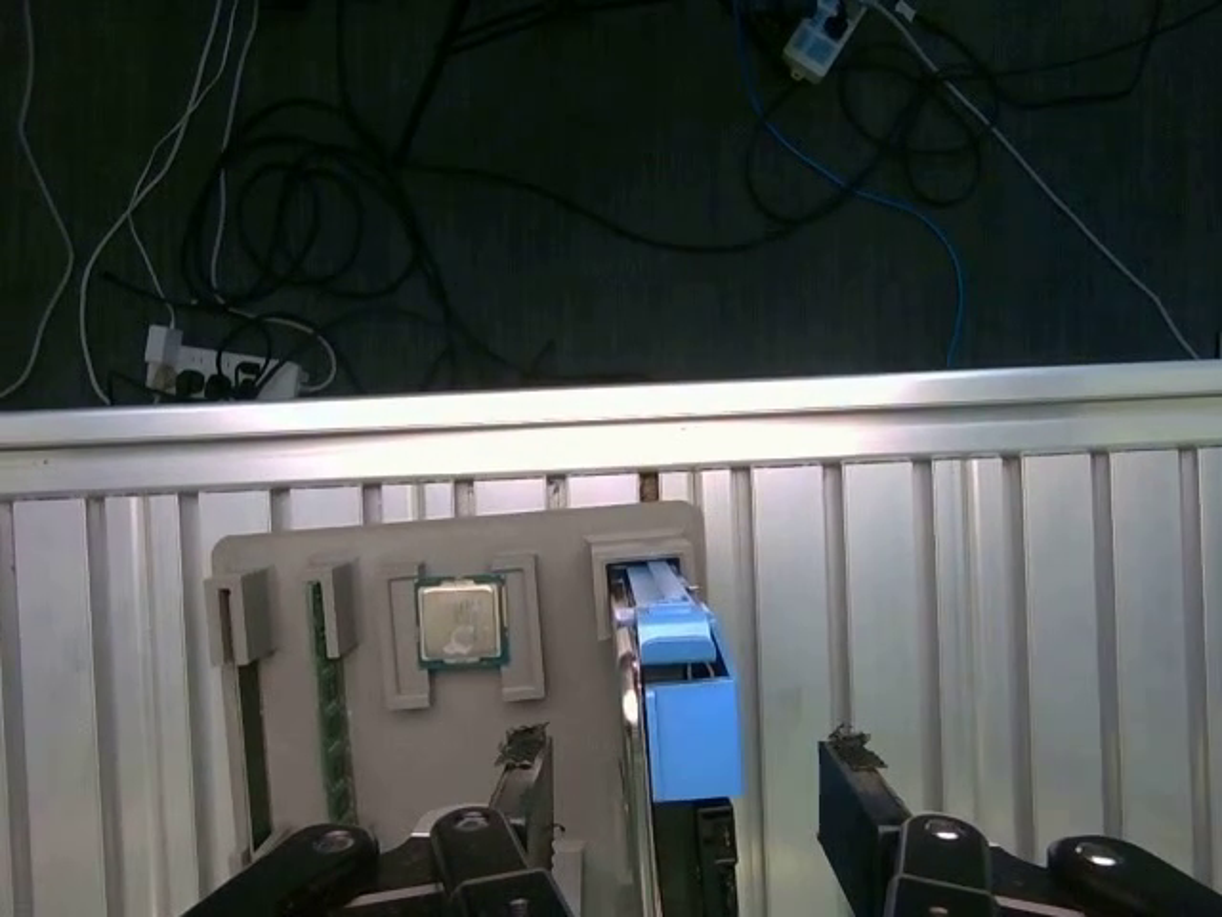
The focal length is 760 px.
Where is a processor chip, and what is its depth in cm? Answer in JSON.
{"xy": [461, 612], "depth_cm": 30.4}
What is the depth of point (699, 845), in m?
0.171
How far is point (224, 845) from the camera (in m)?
0.321
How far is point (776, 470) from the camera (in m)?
0.326
